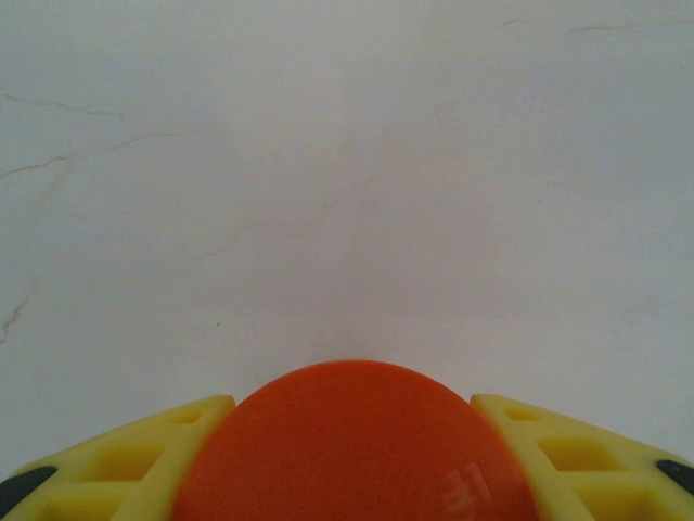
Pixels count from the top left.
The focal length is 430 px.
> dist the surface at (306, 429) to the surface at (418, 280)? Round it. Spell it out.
eleven centimetres
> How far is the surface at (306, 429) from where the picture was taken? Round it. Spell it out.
seven centimetres
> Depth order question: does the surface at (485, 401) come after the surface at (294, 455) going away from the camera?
yes
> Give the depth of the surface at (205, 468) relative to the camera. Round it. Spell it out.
seven centimetres
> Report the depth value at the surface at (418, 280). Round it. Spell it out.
eighteen centimetres
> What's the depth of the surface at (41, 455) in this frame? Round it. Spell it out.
sixteen centimetres
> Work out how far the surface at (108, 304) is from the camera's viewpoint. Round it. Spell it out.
seventeen centimetres
